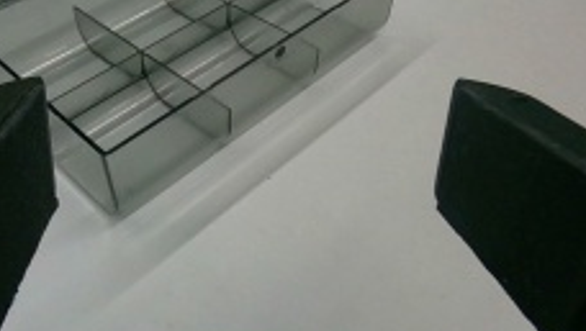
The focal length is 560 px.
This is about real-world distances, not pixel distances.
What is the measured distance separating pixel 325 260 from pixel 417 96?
11.0 cm

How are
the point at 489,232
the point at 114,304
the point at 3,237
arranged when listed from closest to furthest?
the point at 3,237, the point at 489,232, the point at 114,304

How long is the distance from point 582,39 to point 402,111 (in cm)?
12.1

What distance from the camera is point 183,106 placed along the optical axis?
0.685ft

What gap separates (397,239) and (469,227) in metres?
0.12

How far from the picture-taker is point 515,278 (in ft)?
0.32

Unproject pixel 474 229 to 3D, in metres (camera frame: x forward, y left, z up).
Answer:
(0.107, -0.032, -0.011)

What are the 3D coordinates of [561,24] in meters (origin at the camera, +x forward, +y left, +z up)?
(0.337, -0.149, 0.080)

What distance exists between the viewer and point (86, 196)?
0.23 metres

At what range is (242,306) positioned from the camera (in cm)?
20.4

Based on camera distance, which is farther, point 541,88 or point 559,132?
point 541,88

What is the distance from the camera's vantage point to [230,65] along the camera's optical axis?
29.2cm

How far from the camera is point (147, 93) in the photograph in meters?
0.27

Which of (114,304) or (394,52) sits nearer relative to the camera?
(114,304)

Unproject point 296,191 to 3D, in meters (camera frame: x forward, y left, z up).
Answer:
(0.243, -0.001, -0.011)

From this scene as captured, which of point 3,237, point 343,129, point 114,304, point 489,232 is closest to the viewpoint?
point 3,237

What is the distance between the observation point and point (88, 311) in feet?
0.65

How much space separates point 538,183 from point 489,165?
0.45 inches

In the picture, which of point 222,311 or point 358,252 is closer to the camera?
point 222,311

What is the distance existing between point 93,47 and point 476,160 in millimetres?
243

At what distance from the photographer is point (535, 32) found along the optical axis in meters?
0.33

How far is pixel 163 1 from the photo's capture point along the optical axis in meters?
0.33
